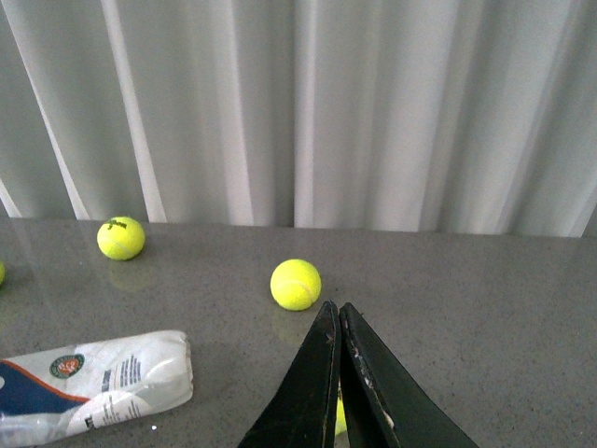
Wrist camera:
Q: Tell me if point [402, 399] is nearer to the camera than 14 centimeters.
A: Yes.
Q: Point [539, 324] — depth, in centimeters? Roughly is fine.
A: 49 centimeters.
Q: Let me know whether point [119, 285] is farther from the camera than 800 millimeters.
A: No.
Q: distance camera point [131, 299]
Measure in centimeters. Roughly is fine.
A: 52 centimeters.
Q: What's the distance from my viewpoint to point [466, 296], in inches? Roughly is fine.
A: 21 inches.
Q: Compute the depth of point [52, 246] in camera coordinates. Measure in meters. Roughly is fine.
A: 0.64 meters.
